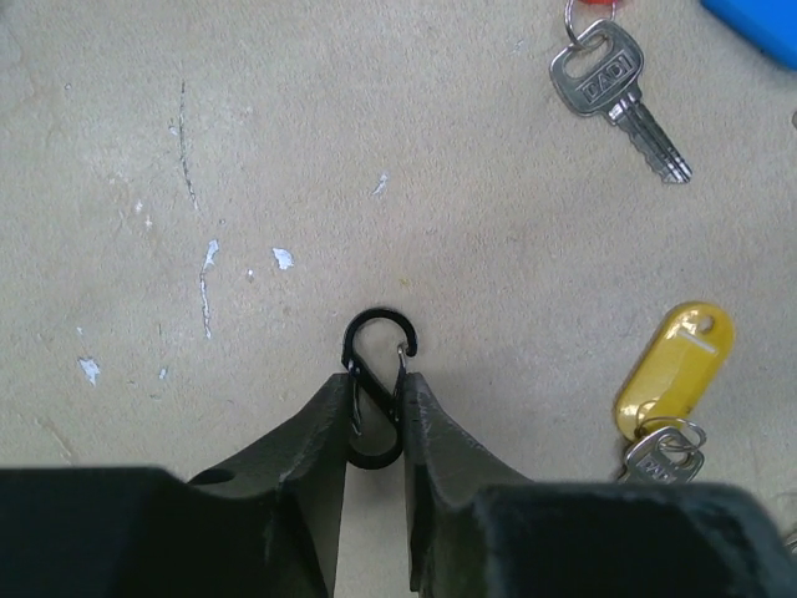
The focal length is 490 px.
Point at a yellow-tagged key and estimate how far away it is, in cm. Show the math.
Location: (685, 355)
Opposite edges: (644, 355), (703, 391)
Size in the image = sqrt((703 - 644)**2 + (391 - 355)**2) = 69 px
Physical size ~ 2.2 cm
Depth = focal length * physical size / size in the image = 490 * 2.2 / 69 = 15.6 cm
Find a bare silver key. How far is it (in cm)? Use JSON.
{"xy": [649, 460], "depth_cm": 15.3}
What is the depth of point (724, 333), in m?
0.149
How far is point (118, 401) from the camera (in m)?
0.153
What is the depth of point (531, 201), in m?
0.145
